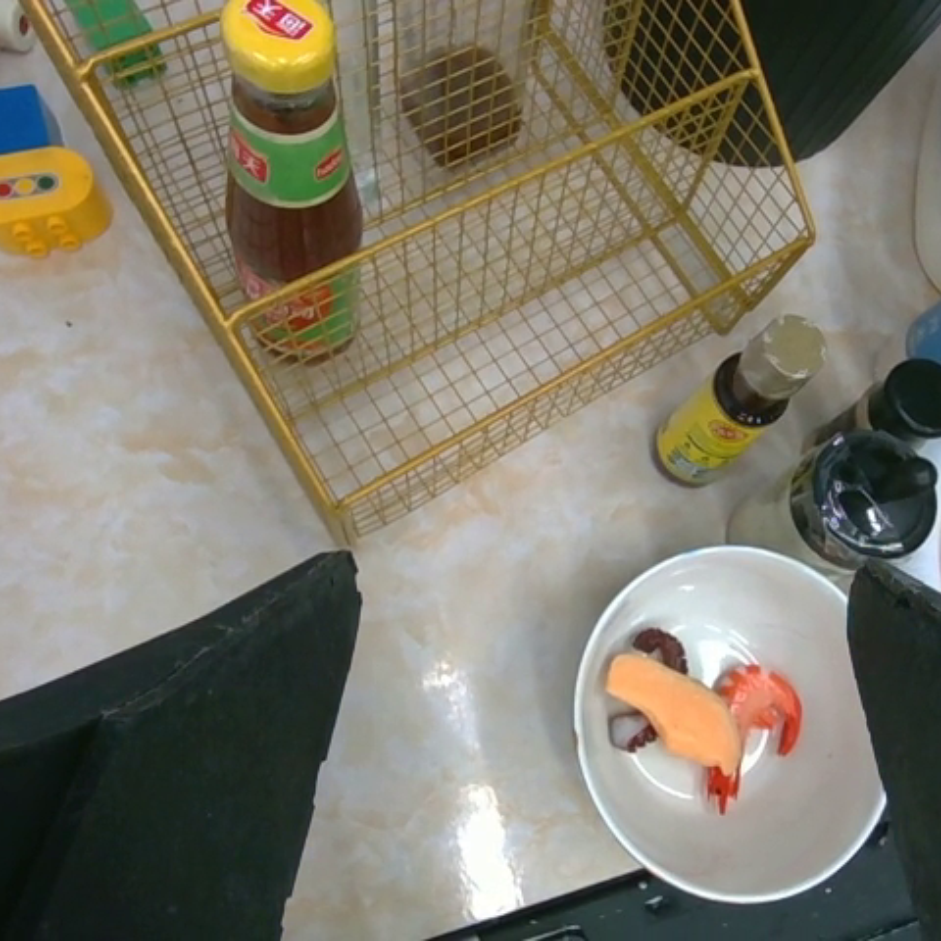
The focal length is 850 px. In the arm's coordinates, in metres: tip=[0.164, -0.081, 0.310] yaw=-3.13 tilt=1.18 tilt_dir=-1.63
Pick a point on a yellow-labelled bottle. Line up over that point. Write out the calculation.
Yellow-labelled bottle: at (710, 430)
Spot straight below the gripper: (485, 682)
Offset right in the image ~ 0.097 m
Offset up in the image ~ 0.115 m
Image right, in the arm's axes = (cos(yaw), sin(yaw)) = (cos(-3.13), sin(-3.13)) = (-1.000, -0.012)
Image up, in the arm's axes = (-sin(yaw), cos(yaw)) = (0.012, -1.000)
Move = offset right * image right + offset up * image up = 0.097 * (-1.000, -0.012) + 0.115 * (0.012, -1.000) = (-0.096, -0.116) m
New position = tip + move = (0.164, -0.081) + (-0.096, -0.116) = (0.068, -0.197) m
Length of the move = sqrt((-0.096)**2 + (-0.116)**2) = 0.151 m
Already lined up (within 0.02 m)? 0.151 >= 0.02, so no
